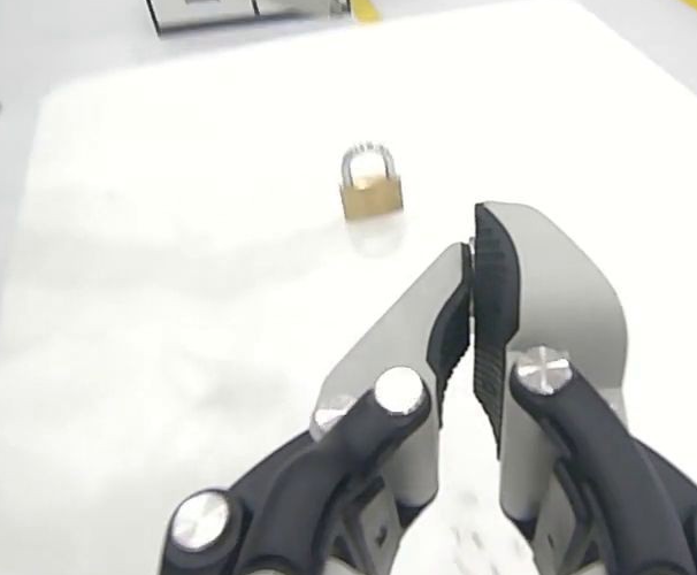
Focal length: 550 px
the small brass padlock at (370,184) z distance from camera: 39.4cm
deeper of pixel (481,170) and pixel (542,300): pixel (481,170)
more remote of pixel (619,152) and pixel (652,77): pixel (652,77)
pixel (306,52) depth value: 59.2cm
camera depth of pixel (208,177): 47.3cm
